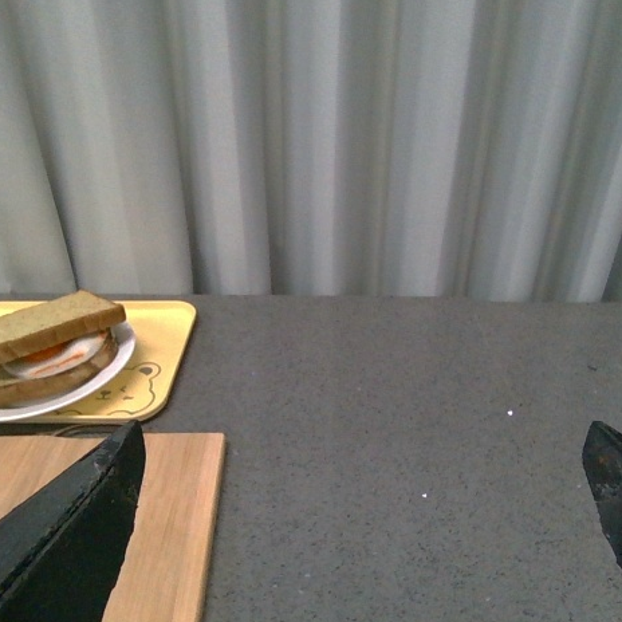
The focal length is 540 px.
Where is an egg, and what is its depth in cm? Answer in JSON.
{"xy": [59, 358], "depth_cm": 51.8}
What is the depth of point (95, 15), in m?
0.560
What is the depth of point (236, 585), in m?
0.375
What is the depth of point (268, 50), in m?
0.632
